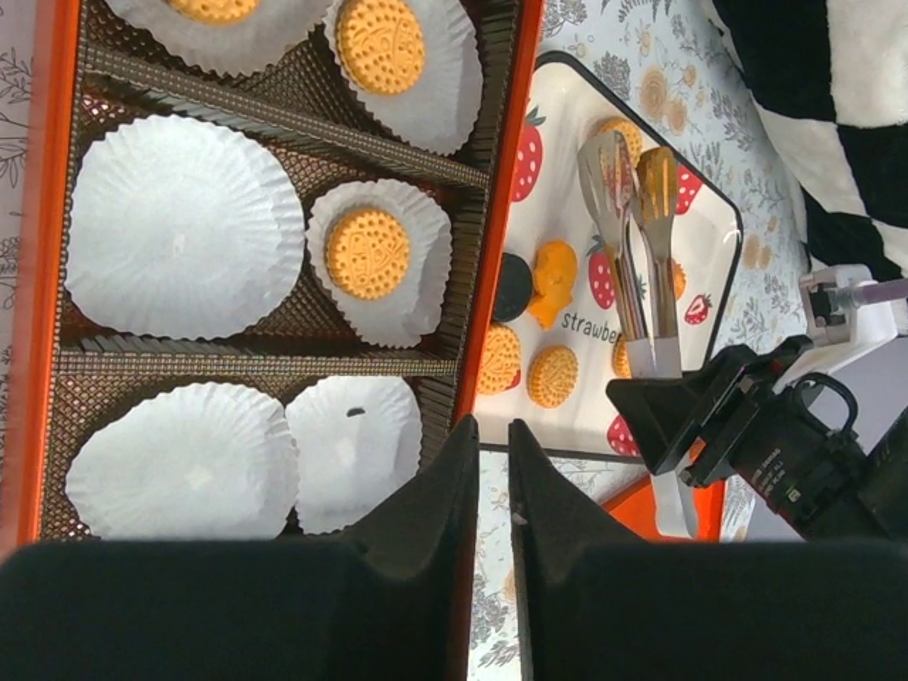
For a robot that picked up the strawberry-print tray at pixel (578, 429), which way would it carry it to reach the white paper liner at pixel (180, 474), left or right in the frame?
left
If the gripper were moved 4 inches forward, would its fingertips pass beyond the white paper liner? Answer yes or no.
Yes
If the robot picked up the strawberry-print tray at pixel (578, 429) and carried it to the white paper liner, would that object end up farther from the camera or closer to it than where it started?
closer
